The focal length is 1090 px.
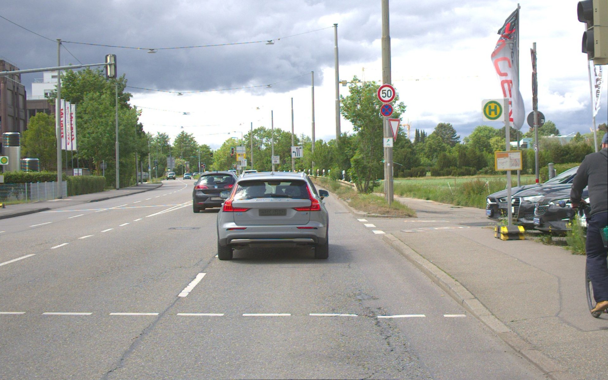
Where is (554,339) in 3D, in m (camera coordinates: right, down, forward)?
(2.24, 1.35, 9.63)

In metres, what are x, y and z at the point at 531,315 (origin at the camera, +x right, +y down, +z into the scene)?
(2.32, 1.30, 10.99)

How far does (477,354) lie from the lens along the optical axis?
30.2ft

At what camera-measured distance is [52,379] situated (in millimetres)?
8051

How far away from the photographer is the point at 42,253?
67.3ft

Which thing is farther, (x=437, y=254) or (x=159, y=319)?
(x=437, y=254)

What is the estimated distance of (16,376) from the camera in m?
8.12

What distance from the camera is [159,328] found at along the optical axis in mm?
10641

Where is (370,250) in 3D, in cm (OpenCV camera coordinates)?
(132, 123, 2077)

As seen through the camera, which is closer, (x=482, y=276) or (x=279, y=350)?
(x=279, y=350)

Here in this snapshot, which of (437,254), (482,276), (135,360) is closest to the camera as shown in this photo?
(135,360)

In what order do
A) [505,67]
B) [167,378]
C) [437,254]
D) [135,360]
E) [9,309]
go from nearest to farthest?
[167,378] → [135,360] → [9,309] → [437,254] → [505,67]

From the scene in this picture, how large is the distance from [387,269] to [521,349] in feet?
25.2

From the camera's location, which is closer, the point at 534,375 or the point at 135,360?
the point at 534,375

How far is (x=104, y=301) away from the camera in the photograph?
12758mm

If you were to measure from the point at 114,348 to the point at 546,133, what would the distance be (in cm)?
1782

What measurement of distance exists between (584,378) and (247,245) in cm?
926

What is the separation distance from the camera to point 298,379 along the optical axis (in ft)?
26.2

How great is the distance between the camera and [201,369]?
8.42m

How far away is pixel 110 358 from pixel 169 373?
2.61 feet

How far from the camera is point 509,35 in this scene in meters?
24.1

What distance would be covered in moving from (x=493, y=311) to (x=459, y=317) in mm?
365

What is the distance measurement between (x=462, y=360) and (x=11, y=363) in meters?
3.65
